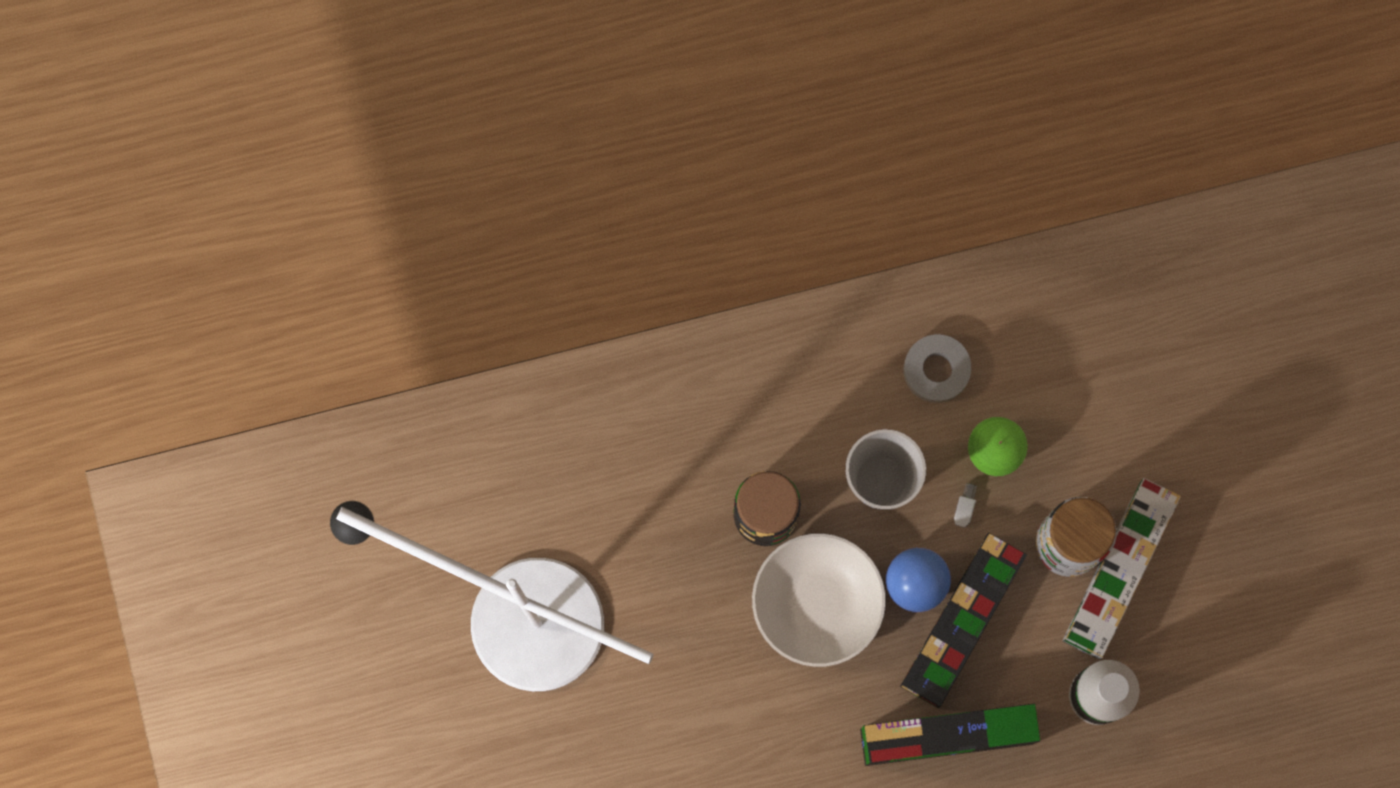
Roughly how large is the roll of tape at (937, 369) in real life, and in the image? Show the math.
Real size: about 7.1 cm
Endpoints: (937, 335), (937, 402)
Size in the image = 402 - 335 = 67 px
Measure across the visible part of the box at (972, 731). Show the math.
Real size: about 18.0 cm
Endpoints: (862, 746), (1037, 723)
Size in the image = sqrt((1037 - 862)^2 + (746 - 723)^2) = 177 px
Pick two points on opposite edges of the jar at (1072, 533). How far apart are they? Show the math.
Real size: about 7.0 cm
Endpoints: (1051, 512), (1100, 561)
Size in the image = sqrt((1100 - 1051)^2 + (561 - 512)^2) = 69 px
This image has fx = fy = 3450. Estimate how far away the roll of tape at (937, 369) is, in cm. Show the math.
Depth = focal length * real size / size in the image = 3450 * 7.1 / 67 = 365.6 cm
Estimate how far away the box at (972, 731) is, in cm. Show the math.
Depth = focal length * real size / size in the image = 3450 * 18.0 / 177 = 350.8 cm
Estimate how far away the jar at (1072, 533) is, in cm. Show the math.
Depth = focal length * real size / size in the image = 3450 * 7.0 / 69 = 350.0 cm
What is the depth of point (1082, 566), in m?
3.511
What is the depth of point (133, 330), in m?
4.390
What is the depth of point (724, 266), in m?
4.400
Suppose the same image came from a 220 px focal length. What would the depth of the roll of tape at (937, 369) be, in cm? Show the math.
Depth = focal length * real size / size in the image = 220 * 7.1 / 67 = 23.3 cm
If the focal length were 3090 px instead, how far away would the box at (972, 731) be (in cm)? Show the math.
Depth = focal length * real size / size in the image = 3090 * 18.0 / 177 = 314.2 cm
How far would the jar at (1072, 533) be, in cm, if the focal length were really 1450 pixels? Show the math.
Depth = focal length * real size / size in the image = 1450 * 7.0 / 69 = 147.1 cm
